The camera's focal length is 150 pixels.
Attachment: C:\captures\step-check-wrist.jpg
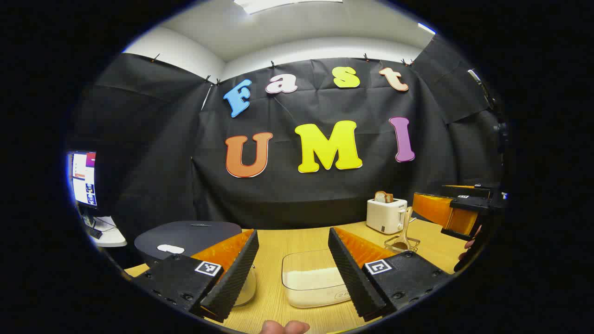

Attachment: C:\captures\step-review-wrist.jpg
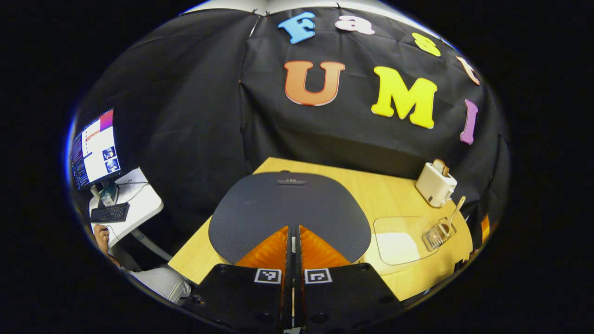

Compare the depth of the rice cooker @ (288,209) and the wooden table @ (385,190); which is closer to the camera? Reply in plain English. The rice cooker is nearer the lens.
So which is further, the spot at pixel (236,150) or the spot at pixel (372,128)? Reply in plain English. The spot at pixel (236,150) is the more distant one.
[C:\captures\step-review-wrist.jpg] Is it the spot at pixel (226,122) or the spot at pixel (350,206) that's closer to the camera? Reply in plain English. The spot at pixel (350,206) sits closer.
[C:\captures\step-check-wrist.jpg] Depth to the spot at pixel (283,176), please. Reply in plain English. Maybe 76.5 cm.
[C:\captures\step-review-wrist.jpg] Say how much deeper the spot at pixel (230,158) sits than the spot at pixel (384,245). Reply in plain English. 58.1 cm more distance.
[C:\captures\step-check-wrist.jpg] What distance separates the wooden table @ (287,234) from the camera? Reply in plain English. 66.1 cm.
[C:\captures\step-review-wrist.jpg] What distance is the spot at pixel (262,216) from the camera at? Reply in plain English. 16.8 cm, roughly.
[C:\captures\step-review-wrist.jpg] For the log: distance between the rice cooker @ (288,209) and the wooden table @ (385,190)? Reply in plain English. It's about 56.4 cm.
